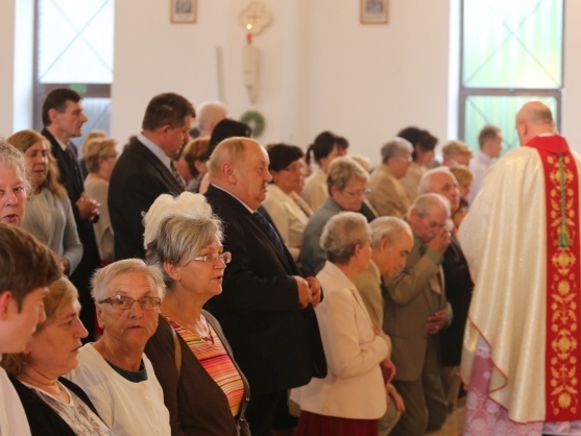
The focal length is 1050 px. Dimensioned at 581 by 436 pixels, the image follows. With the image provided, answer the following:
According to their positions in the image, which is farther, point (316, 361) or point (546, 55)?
point (546, 55)

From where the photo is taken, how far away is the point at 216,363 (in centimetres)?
371

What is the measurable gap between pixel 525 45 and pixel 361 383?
10.3 meters

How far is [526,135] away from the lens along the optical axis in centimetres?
666

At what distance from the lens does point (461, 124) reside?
14.6 metres

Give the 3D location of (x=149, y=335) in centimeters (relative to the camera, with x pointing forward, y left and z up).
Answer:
(318, 43, -36)

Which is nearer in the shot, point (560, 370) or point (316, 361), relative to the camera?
point (316, 361)

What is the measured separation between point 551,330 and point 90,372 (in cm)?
400

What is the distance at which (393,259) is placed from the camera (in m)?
5.78

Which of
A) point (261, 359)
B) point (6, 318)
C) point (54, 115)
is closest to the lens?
point (6, 318)

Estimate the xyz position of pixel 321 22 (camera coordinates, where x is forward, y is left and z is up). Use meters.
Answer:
(14.08, -0.42, 2.63)

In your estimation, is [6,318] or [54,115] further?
[54,115]

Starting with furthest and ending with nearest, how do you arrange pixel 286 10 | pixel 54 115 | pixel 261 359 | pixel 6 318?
pixel 286 10 → pixel 54 115 → pixel 261 359 → pixel 6 318

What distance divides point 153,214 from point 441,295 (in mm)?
3031

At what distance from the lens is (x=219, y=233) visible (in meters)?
3.84

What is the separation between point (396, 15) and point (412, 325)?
858 centimetres

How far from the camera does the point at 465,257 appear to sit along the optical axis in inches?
259

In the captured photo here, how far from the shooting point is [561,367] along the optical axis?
6374mm

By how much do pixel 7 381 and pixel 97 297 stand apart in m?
0.86

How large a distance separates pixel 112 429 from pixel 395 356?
3.32 meters

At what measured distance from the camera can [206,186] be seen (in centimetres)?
543

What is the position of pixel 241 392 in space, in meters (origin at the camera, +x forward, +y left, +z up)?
(3.79, 0.18, -0.63)

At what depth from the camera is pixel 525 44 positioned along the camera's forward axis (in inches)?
571
